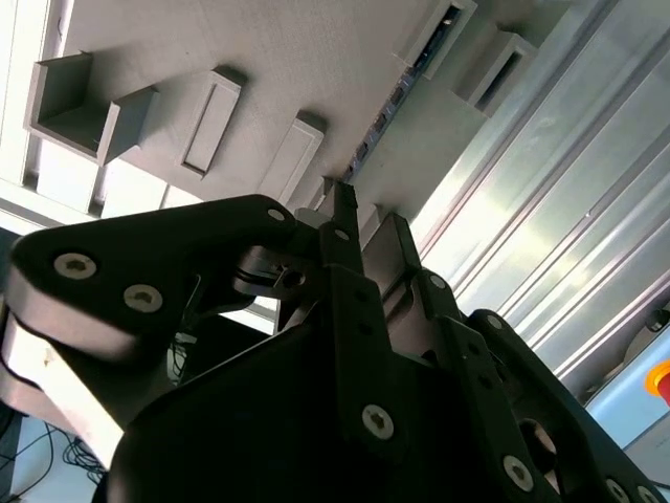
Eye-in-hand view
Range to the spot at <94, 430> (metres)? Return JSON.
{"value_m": 0.065}

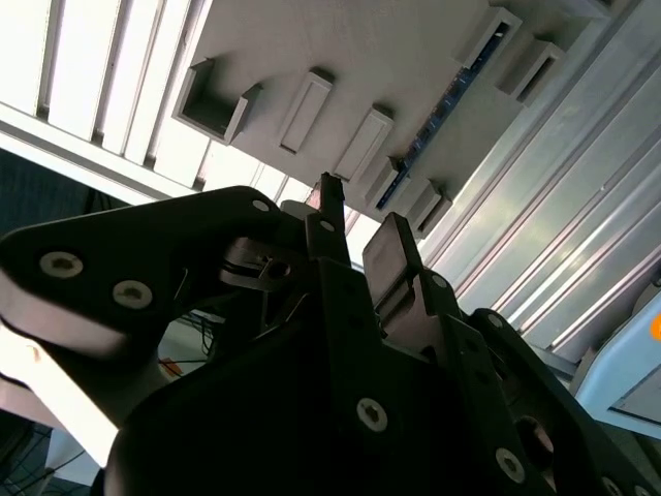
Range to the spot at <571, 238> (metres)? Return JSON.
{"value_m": 0.331}

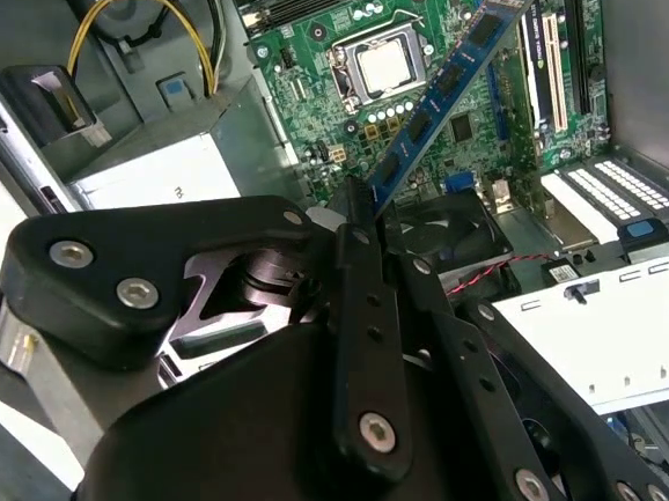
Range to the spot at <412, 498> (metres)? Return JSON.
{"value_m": 0.068}

